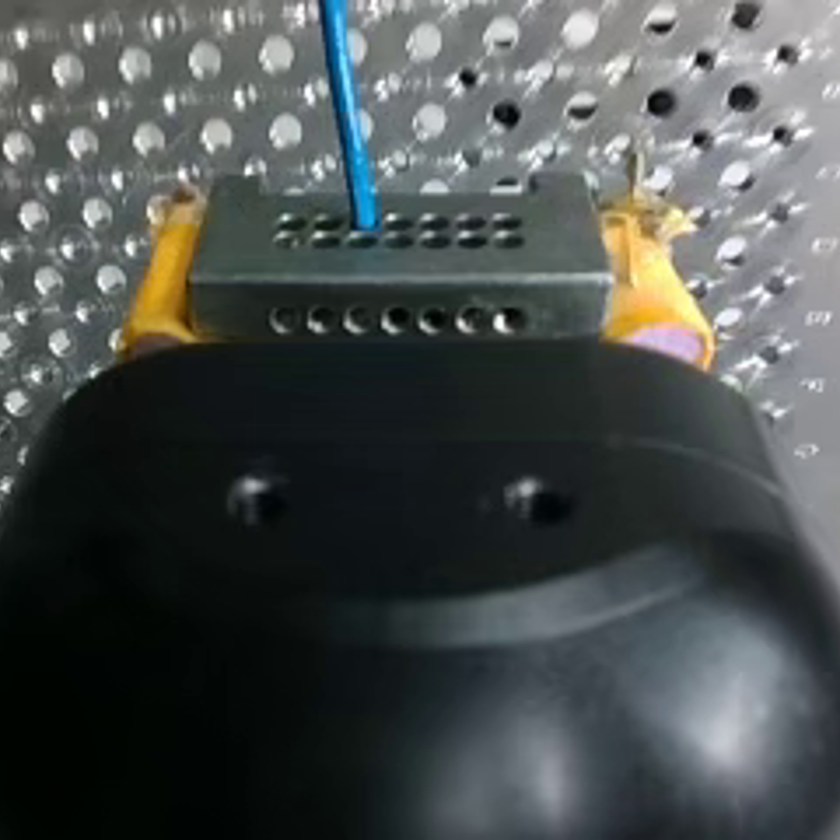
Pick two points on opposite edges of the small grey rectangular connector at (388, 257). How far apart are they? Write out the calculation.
True size ~ 4.7 cm
Opposite edges: (197, 259), (603, 255)
Apparent size = sqrt((603 - 197)**2 + (259 - 255)**2) = 406 px
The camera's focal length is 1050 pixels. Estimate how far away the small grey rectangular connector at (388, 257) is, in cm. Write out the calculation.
Distance = focal length * true size / apparent size = 1050 * 4.7 / 406 = 12.2 cm
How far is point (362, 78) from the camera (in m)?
0.285
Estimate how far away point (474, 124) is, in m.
0.285
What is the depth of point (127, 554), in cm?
7.5
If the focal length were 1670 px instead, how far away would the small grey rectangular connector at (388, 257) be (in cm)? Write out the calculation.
Distance = focal length * true size / apparent size = 1670 * 4.7 / 406 = 19.3 cm
